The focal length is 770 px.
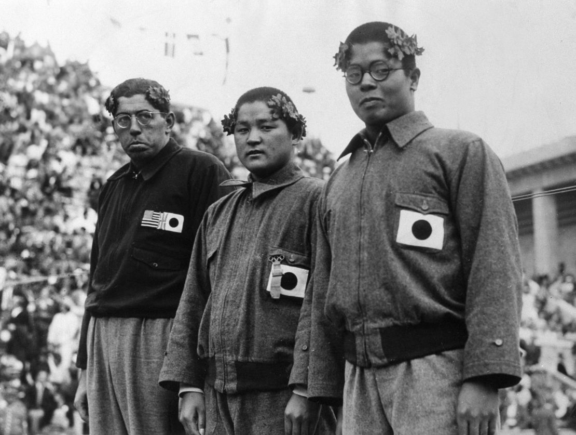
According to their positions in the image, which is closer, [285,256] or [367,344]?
[367,344]

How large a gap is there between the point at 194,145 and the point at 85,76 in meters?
1.44

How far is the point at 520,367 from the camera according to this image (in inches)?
69.2

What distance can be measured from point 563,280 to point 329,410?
4.02 m

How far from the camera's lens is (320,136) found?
5.75 m

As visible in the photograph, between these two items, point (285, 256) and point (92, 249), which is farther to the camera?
point (92, 249)

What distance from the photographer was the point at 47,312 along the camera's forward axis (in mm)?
7285

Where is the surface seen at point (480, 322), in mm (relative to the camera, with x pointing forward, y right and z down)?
(1796, 448, 244)

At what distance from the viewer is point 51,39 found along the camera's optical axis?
7.72 m

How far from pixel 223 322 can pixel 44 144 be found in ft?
20.4

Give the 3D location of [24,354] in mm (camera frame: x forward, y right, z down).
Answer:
(7160, -2439, 1269)

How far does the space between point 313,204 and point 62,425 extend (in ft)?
17.4

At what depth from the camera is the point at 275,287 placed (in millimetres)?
2410

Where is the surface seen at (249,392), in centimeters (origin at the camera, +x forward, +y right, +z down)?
(238, -12, 54)

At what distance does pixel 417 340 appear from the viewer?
6.14 feet

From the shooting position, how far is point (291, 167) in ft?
8.71

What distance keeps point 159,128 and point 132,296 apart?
2.35 feet

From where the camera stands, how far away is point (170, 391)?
9.35ft

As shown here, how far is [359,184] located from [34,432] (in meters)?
5.83

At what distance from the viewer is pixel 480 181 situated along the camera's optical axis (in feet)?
6.30

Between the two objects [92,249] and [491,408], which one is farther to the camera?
[92,249]

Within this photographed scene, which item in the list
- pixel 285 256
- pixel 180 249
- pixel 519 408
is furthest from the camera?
pixel 519 408

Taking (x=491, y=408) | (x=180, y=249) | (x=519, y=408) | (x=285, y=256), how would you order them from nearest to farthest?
(x=491, y=408), (x=285, y=256), (x=180, y=249), (x=519, y=408)
